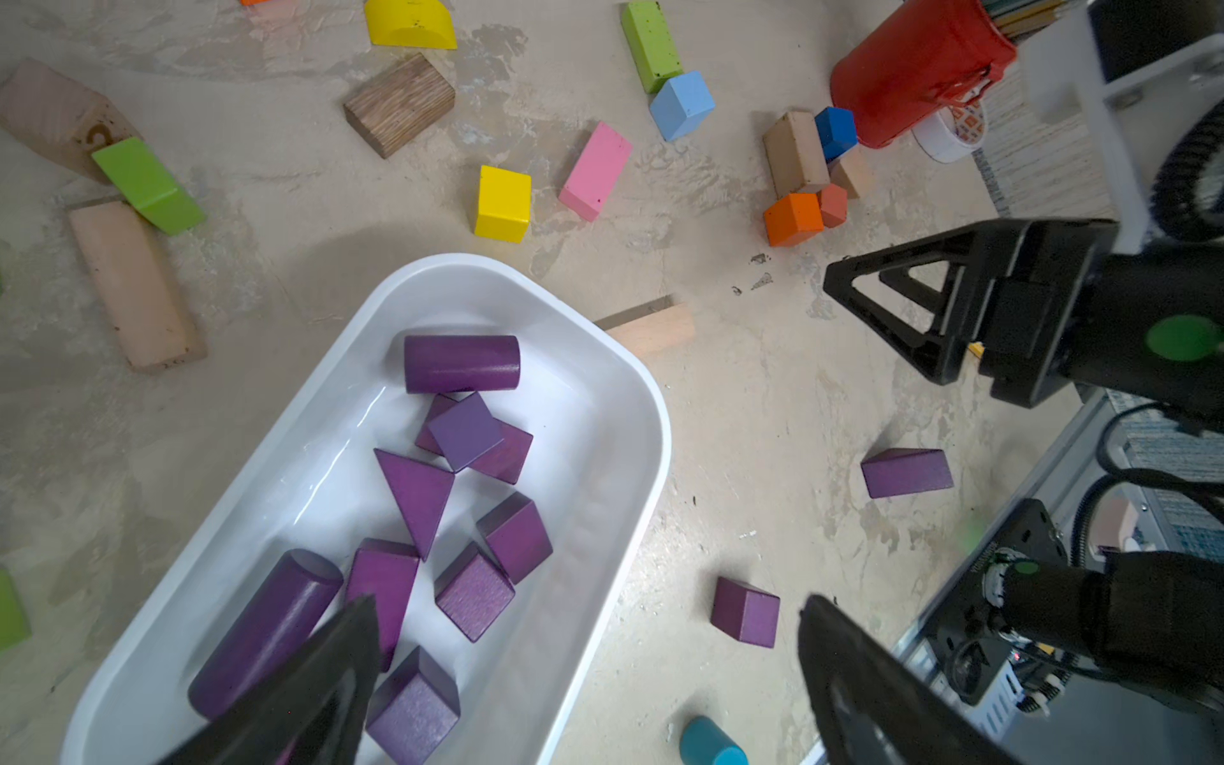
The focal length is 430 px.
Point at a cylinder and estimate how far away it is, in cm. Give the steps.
Location: (448, 362)
Opposite edges: (404, 364), (520, 364)
Size in pixels = 520 - 404 = 116 px
True size: about 5.8 cm
Depth = focal length * true size / size in pixels = 430 * 5.8 / 116 = 21.5 cm
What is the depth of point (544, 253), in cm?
28.1
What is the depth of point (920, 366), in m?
0.210
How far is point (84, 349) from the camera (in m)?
0.197
